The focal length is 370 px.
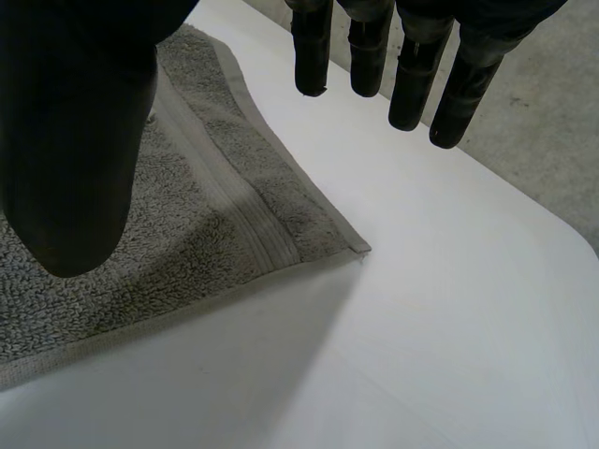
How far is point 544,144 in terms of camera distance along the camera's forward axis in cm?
58.1

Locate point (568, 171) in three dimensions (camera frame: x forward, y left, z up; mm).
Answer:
(583, -435, 80)

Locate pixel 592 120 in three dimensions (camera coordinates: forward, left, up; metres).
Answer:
(0.543, -0.441, 0.151)

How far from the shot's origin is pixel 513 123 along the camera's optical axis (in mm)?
586

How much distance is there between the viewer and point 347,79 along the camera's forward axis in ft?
2.010

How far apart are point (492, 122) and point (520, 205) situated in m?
0.143

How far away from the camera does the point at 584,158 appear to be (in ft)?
1.859

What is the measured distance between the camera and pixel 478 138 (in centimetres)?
61.7

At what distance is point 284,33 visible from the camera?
64.4 centimetres

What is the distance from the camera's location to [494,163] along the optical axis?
2.044 ft

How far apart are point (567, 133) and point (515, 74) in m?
0.122

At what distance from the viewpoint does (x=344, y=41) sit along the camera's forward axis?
637mm

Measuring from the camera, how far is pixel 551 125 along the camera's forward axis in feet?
1.859

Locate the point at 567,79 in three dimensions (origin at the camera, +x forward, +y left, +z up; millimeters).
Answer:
(534, -397, 208)

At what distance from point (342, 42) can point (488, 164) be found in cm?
32.8
